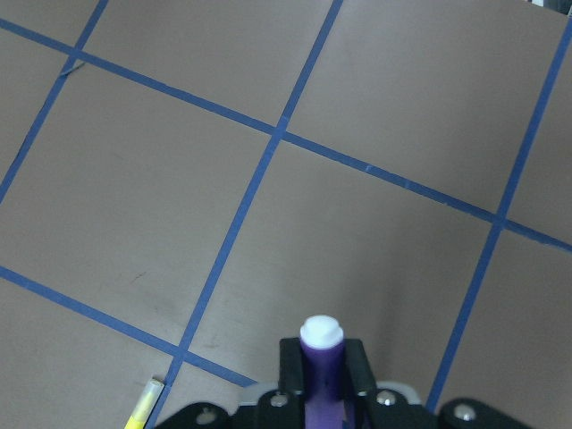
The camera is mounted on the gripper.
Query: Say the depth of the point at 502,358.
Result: about 39.4cm
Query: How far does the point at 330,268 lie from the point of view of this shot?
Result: about 41.0cm
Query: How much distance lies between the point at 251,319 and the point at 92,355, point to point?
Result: about 15.8cm
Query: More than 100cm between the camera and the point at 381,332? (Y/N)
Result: N
